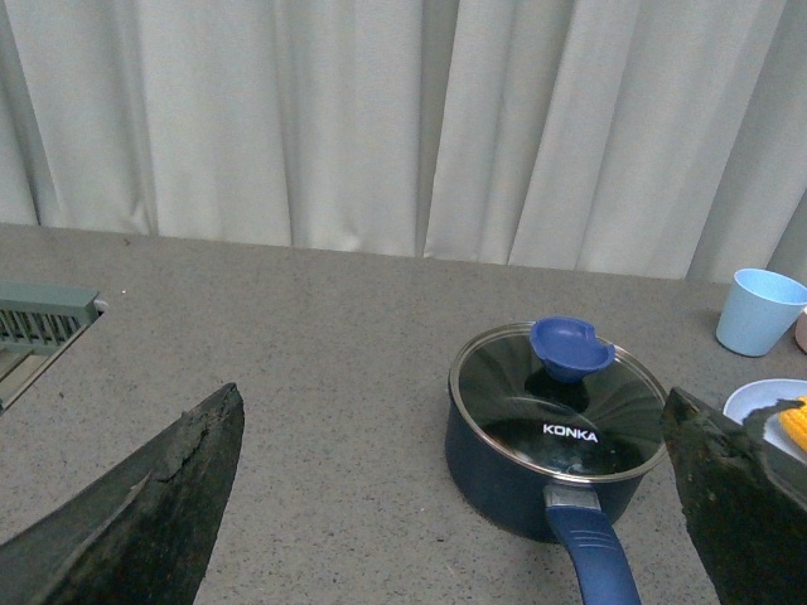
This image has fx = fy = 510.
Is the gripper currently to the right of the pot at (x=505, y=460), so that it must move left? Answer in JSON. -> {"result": false}
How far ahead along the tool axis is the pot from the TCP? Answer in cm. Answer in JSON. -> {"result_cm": 16.0}
